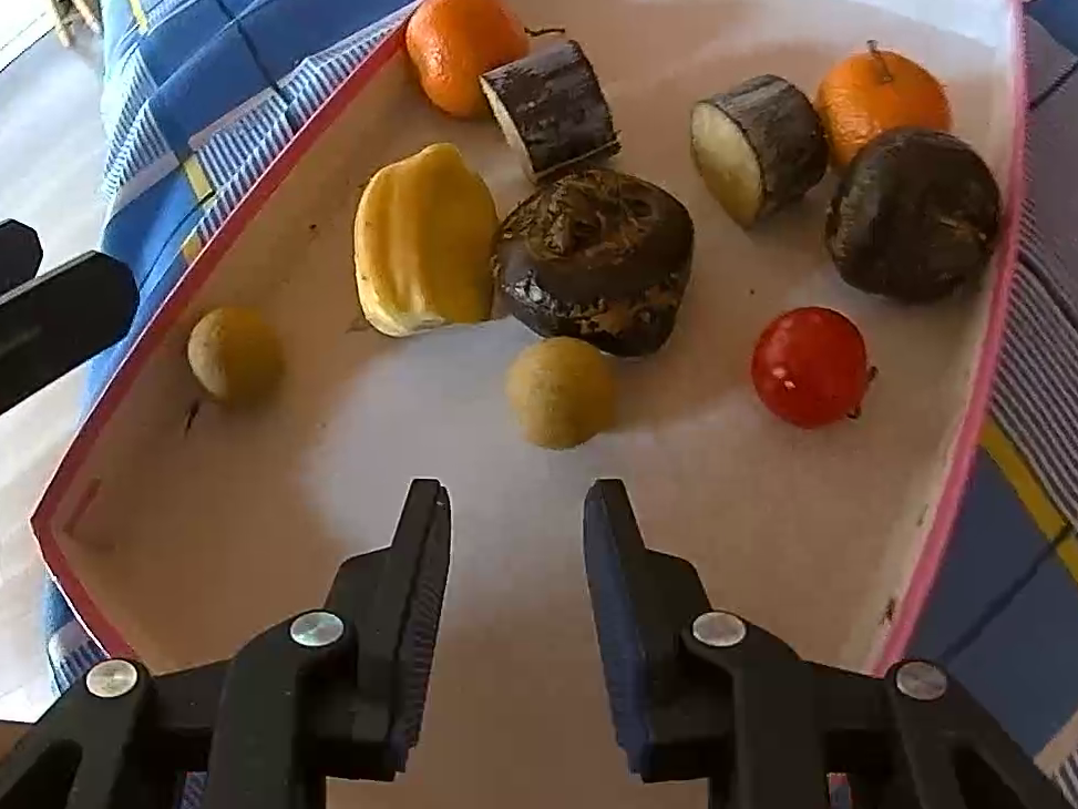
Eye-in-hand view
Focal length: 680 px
If the red tomato at (810,367) swapped spots with whatever lies at the centre of the frame, would the centre item head left or right? Answer: right
If x increases rightward in the image, is the image x of the red tomato at (810,367) minus the image x of the small tan round fruit at (561,392) negative or positive? Answer: positive
Suppose the robot wants the pink-rimmed tray at (1002,254) to leave its view as fast as possible. Should it rotate the camera right or left? Answer: left
